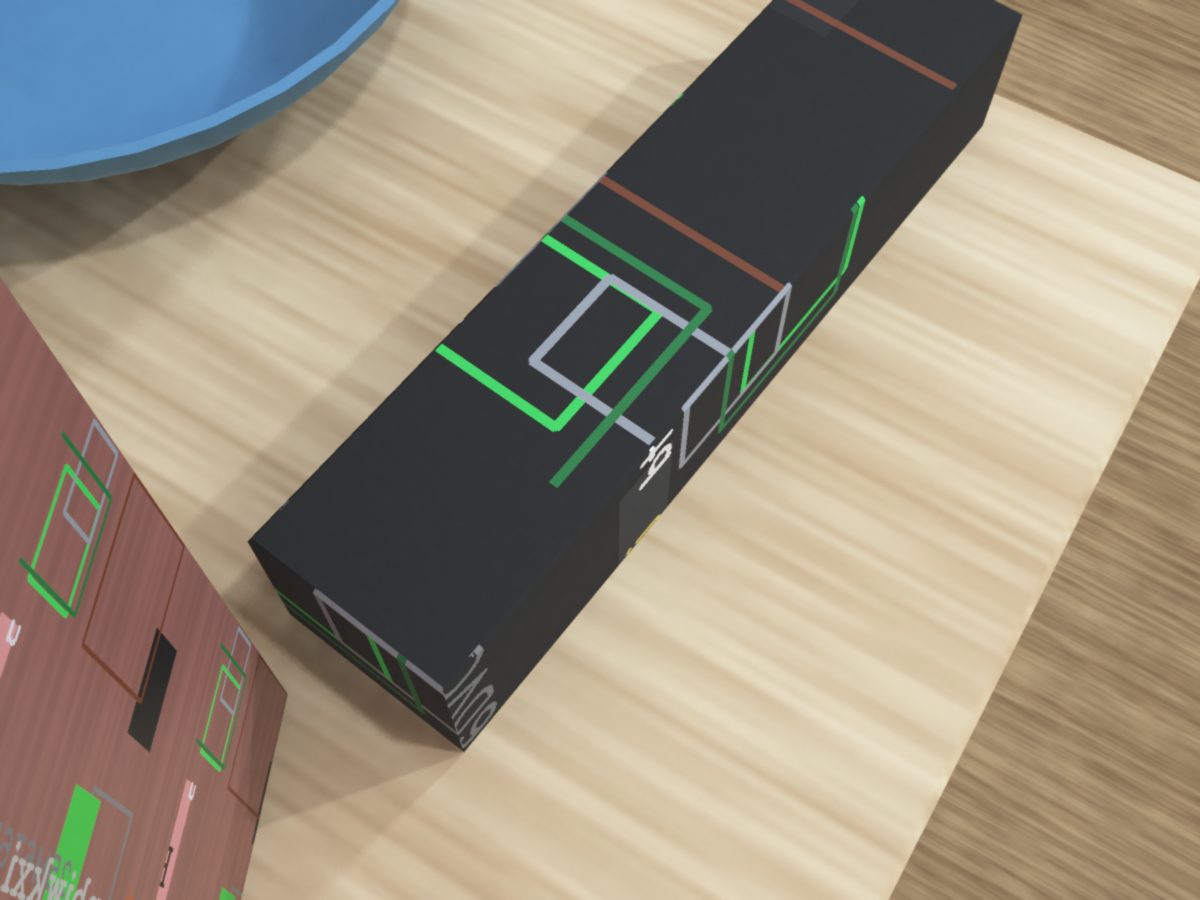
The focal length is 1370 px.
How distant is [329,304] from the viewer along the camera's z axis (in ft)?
1.011

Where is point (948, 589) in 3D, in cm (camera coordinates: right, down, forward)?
(7.0, 2.8, 27.5)

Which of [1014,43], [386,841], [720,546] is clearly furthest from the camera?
[1014,43]

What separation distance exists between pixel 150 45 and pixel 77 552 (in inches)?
8.39

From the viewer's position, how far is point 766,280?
265 mm

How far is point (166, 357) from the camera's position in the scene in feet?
0.991

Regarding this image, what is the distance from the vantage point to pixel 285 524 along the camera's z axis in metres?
0.242

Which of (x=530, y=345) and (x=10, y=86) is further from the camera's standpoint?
(x=10, y=86)

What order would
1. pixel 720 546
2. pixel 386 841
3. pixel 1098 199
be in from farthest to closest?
pixel 1098 199
pixel 720 546
pixel 386 841

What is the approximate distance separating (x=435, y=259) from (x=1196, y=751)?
1.086m

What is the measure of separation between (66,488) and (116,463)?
1.4 cm

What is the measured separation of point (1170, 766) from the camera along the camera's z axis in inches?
46.74

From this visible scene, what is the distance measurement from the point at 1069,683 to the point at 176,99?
1074 mm

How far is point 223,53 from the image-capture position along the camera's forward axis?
0.338 metres

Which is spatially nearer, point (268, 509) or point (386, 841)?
point (386, 841)

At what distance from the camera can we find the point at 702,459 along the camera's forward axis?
0.285 meters

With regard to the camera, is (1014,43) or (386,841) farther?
(1014,43)

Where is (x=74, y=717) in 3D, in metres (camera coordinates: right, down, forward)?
(-0.065, 0.033, 0.169)

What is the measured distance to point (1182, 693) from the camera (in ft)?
3.994

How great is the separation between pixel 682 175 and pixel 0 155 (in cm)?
15.8

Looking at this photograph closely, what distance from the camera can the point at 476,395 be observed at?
0.832 ft

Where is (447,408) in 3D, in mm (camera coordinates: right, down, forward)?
(-28, -8, 252)

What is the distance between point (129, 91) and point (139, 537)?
18.6 cm
